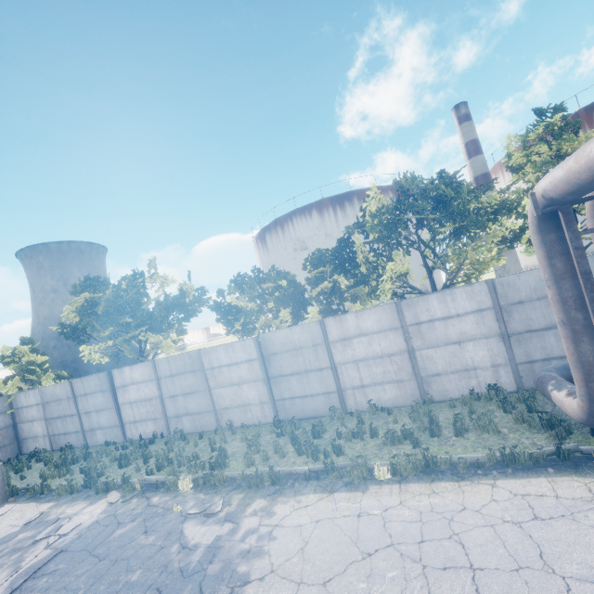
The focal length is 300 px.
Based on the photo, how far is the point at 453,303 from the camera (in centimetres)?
1005

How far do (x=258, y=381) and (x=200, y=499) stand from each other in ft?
16.2

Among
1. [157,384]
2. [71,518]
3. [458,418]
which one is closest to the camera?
[458,418]

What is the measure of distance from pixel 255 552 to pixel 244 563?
10.5 inches

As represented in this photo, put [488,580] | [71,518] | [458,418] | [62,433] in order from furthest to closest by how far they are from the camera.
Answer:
[62,433] → [71,518] → [458,418] → [488,580]

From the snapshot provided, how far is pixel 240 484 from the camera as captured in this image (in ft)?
26.9

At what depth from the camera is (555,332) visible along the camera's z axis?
29.8 ft

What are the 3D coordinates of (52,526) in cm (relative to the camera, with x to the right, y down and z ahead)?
(-697, 654, 846)

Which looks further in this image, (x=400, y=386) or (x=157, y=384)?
(x=157, y=384)

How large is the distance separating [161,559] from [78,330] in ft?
51.6

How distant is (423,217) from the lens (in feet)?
38.0

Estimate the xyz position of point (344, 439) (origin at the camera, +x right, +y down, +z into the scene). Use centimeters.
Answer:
(149, 443, 924)

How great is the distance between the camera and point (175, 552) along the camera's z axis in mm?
6180

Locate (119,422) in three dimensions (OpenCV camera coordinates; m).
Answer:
(-9.06, 6.41, 15.13)

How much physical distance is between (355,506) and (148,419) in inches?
477

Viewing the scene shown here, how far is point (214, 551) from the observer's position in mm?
5926

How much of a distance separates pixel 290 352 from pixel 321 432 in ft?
10.9

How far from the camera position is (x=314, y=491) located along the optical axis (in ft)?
23.2

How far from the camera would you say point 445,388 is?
10211 mm

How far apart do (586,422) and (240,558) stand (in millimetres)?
6875

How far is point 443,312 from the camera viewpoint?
10156mm

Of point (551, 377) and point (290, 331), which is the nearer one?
point (551, 377)

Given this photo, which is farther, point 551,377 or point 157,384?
point 157,384
